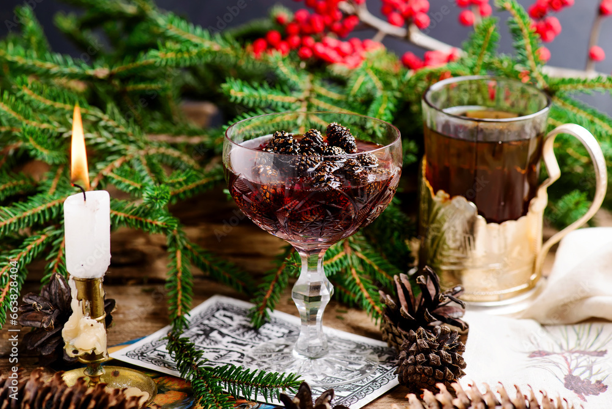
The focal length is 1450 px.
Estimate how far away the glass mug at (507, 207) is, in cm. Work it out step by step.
Edge pixels: (492, 76), (492, 304)
True size ~ 13.6 cm
Size in pixels = 304 - 76 = 228 px
Distance = focal length * true size / size in pixels = 1450 * 13.6 / 228 = 86.5 cm
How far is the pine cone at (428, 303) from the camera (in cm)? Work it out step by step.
Edge pixels: (381, 324), (464, 303)
True size ~ 4.9 cm
Size in pixels = sqrt((464 - 381)**2 + (324 - 303)**2) = 86 px
Distance = focal length * true size / size in pixels = 1450 * 4.9 / 86 = 82.6 cm
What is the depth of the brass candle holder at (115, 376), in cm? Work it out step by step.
Edge pixels: (70, 276), (149, 402)
True size ~ 8.1 cm
Size in pixels = sqrt((149 - 70)**2 + (402 - 276)**2) = 149 px
Distance = focal length * true size / size in pixels = 1450 * 8.1 / 149 = 78.8 cm
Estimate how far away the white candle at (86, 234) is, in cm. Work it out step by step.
Edge pixels: (86, 191), (89, 278)
True size ~ 4.6 cm
Size in pixels = sqrt((89 - 86)**2 + (278 - 191)**2) = 87 px
Distance = focal length * true size / size in pixels = 1450 * 4.6 / 87 = 76.7 cm
